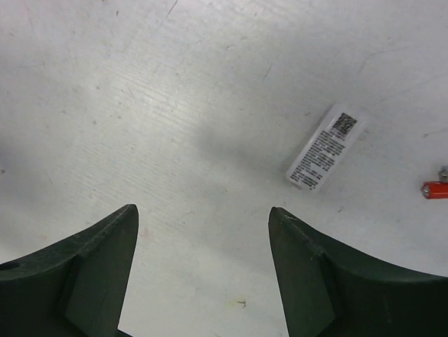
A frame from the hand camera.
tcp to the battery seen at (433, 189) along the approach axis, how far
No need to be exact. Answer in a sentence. Only counting the approach direction, the battery seen at (433, 189) is forward of the fingertip plane by 28mm.
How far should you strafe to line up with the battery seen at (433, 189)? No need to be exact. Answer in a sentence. The lateral shift required before the jaws line up with the battery seen at (433, 189) is 140mm to the right.
